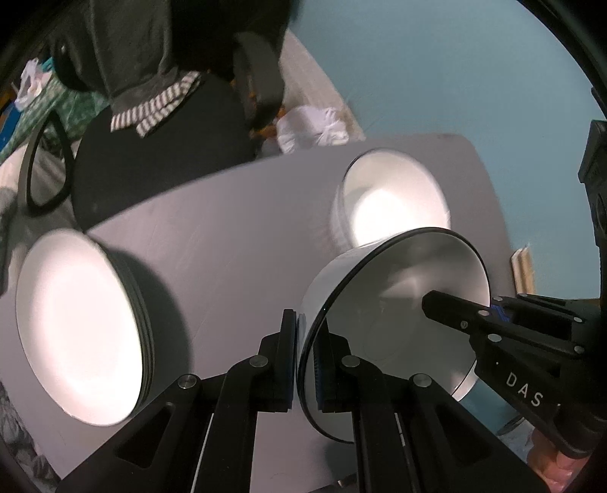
camera to the point at (228, 188) distance pls
Use a full sentence. -> From the viewpoint of this photo, the point at (228, 188) is 20.3 cm away.
Point to a grey table, then give the depth in cm. -> (235, 228), 20.1 cm
